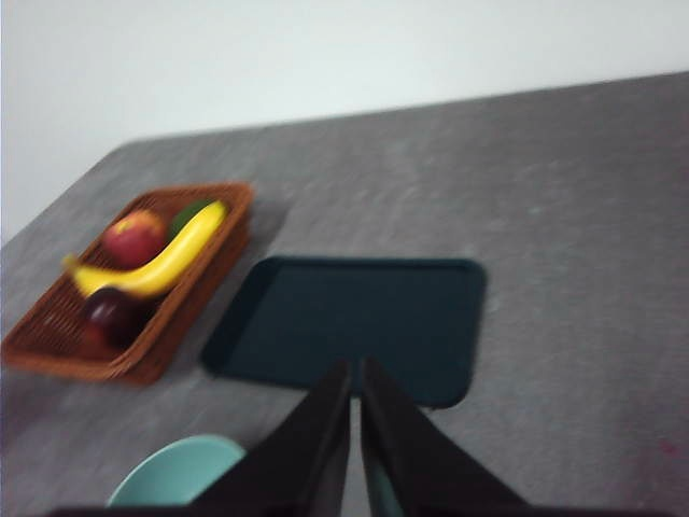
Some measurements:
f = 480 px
What distance separates the dark tray at (355,312) from the camera? Report lengths in centimetres. No need to be exact. Tell me briefly.
Answer:
Estimated at 48 cm.
Of the point at (377,195) and the point at (637,338), which sits deeper in the scene? Answer in a sentence.
Answer:
The point at (377,195) is farther.
How much distance separates the camera from the point at (6,87)? Report lengths in centimetres. No need to be exact. Answer in a sentence.
Answer:
The depth is 101 cm.
For my depth test, please say which of the point at (73,352) and the point at (303,137) is the farther object. Answer in a sentence.
Answer:
The farther one is the point at (303,137).
How far is the point at (674,231) from where the picture was taken? Report lengths in centimetres. No need to be exact. Answer in a sentence.
Answer:
The camera is 44 cm from the point at (674,231).
